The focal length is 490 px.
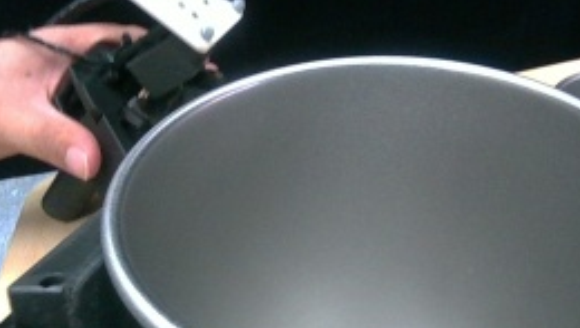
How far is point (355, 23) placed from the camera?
1.04m

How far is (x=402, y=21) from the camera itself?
1.07 metres

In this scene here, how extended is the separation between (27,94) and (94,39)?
4.4cm

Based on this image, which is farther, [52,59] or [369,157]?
[52,59]

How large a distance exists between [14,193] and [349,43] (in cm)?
116.5

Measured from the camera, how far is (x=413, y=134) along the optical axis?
113mm

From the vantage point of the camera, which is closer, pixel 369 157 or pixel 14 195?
pixel 369 157

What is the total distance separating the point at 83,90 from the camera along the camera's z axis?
23.3cm

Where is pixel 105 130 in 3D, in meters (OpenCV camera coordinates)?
(-0.084, -0.015, 0.227)

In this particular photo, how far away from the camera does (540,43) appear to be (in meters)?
1.18

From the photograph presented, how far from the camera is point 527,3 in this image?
111.6 cm

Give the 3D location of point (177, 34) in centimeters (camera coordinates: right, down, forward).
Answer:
(-4.8, -5.6, 21.7)

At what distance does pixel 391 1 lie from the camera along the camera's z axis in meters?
1.04

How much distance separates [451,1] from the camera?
1070 millimetres

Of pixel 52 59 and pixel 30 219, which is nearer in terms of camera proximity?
pixel 52 59

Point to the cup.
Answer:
[393,251]

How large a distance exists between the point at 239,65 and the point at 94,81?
2.626ft

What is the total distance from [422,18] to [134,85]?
95.0 centimetres
